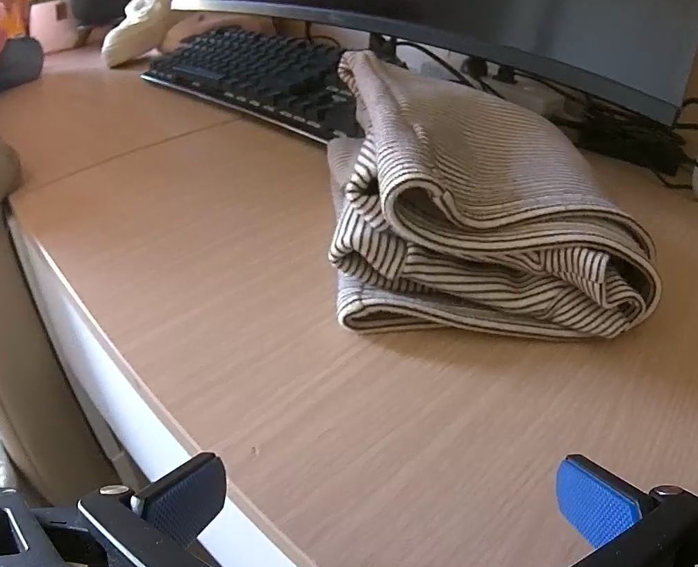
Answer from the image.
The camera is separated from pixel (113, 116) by 49 cm.
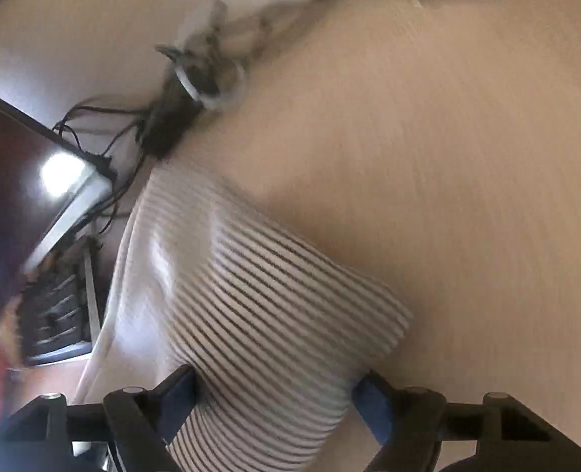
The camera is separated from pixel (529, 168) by 14 cm.
